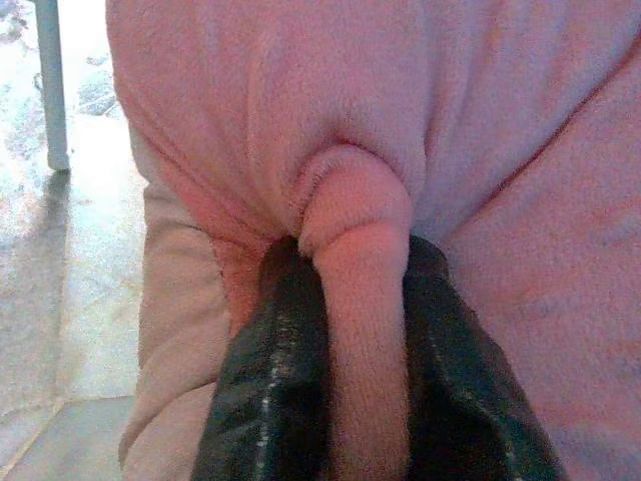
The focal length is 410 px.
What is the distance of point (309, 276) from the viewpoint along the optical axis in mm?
67

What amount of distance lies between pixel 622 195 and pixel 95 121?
0.601m

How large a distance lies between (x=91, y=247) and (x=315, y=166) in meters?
0.453

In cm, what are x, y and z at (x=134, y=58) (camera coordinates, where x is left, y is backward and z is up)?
(4.2, -9.0, 4.1)

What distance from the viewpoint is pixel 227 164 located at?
92 mm

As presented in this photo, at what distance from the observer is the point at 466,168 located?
88 millimetres

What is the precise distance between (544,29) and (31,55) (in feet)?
2.419

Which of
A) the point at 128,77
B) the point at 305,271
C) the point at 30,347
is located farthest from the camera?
the point at 30,347

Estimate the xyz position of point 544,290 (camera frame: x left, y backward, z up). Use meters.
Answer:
(-0.047, -0.086, -0.010)

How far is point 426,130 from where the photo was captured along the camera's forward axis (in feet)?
0.267

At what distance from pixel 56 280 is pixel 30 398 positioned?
118 mm

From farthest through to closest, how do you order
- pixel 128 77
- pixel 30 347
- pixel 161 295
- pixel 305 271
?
1. pixel 30 347
2. pixel 161 295
3. pixel 128 77
4. pixel 305 271

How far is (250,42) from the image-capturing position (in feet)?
0.241

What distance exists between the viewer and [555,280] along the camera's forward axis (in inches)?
3.39

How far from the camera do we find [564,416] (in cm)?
7.8

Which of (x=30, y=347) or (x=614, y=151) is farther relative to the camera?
(x=30, y=347)

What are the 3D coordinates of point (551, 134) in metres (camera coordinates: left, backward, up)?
(-0.050, -0.089, 0.023)

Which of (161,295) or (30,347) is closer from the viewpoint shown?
(161,295)

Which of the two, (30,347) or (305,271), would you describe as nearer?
(305,271)

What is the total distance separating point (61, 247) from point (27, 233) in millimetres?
45

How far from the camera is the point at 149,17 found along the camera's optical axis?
85mm

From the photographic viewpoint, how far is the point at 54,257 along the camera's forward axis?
1.439 ft
